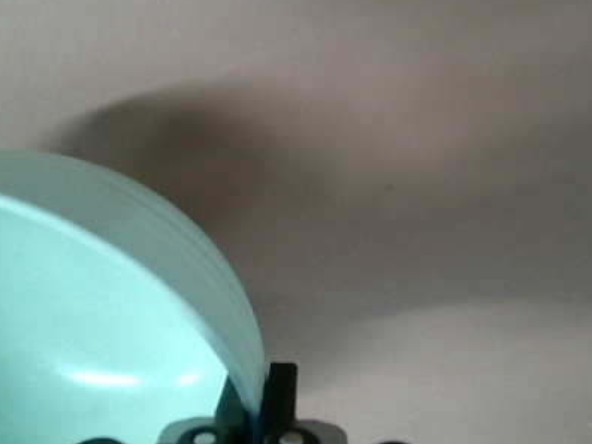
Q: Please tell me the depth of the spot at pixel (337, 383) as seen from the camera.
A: about 229 mm
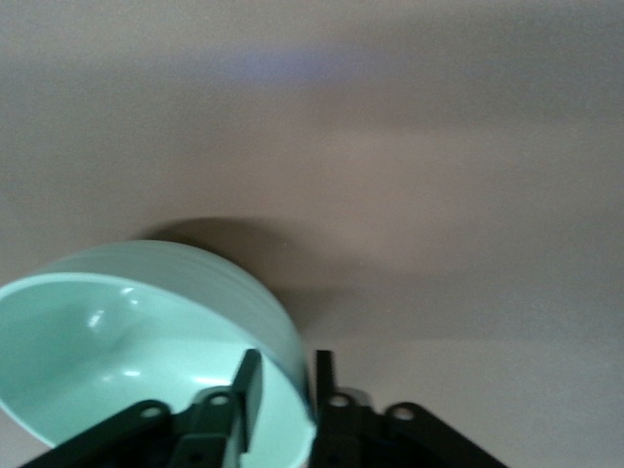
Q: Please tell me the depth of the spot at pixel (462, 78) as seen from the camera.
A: about 125 mm
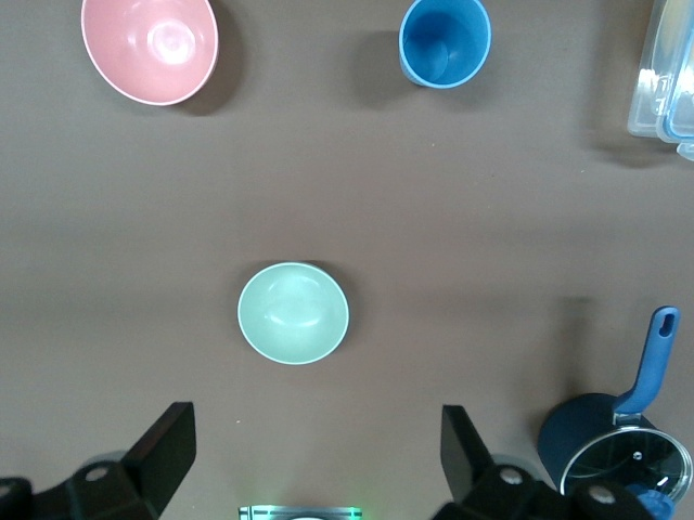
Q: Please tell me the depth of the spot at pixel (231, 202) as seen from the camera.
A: about 522 mm
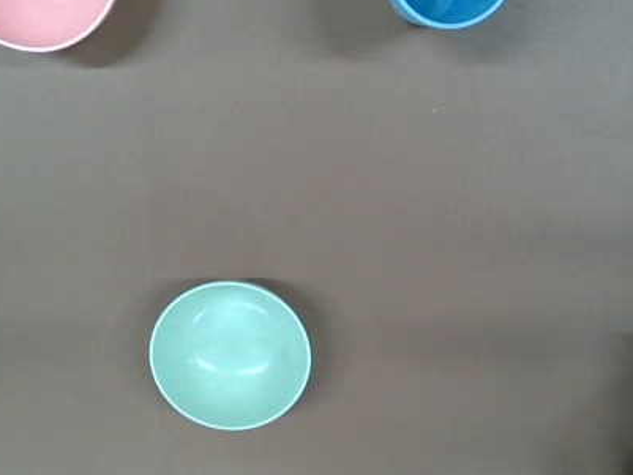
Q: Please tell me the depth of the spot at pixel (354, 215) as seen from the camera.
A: about 533 mm
